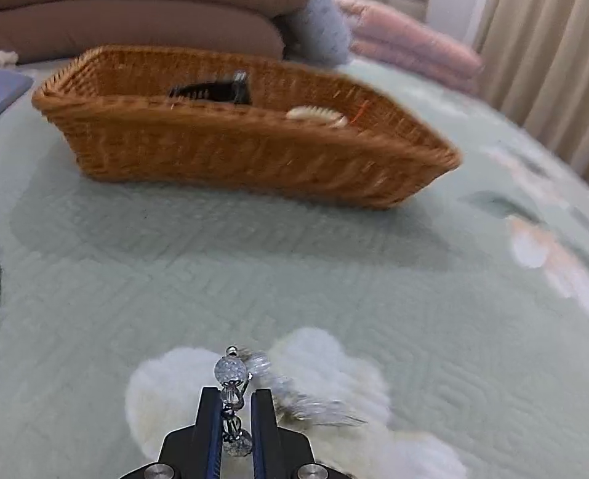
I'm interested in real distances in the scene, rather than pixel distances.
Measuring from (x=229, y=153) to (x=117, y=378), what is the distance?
0.141m

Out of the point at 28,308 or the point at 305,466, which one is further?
the point at 28,308

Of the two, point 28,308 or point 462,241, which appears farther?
point 462,241

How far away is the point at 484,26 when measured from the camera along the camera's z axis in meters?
1.868

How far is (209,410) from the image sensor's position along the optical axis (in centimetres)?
9.6

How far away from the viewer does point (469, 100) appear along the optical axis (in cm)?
130.7

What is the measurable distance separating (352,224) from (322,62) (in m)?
0.638

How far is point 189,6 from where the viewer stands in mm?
531

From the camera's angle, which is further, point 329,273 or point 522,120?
point 522,120

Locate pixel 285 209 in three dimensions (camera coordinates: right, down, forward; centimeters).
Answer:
(-0.6, -2.0, 24.7)

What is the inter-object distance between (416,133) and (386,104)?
6.0cm

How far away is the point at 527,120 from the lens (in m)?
1.669

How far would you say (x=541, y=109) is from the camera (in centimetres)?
157.7

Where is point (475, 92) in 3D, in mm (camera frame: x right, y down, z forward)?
(795, -657, 1439)

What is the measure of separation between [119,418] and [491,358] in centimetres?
19.7

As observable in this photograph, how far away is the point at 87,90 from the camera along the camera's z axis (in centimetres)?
24.4

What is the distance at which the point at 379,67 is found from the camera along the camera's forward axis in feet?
3.583
